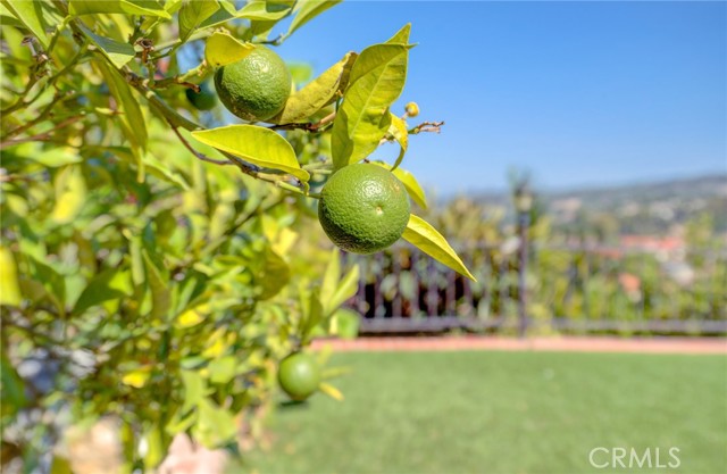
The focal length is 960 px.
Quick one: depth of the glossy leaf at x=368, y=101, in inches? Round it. roughly 24 in
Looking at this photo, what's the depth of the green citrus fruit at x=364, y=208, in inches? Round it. roughly 24 in
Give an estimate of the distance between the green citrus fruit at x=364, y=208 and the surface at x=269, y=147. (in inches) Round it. roughly 3 in
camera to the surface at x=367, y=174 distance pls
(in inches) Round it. roughly 24 in
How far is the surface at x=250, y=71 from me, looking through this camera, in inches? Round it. roughly 26 in
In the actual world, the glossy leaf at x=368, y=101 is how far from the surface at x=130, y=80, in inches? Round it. roughly 7 in
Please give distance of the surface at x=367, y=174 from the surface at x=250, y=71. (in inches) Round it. roughly 4 in
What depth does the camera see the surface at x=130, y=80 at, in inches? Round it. roughly 27 in
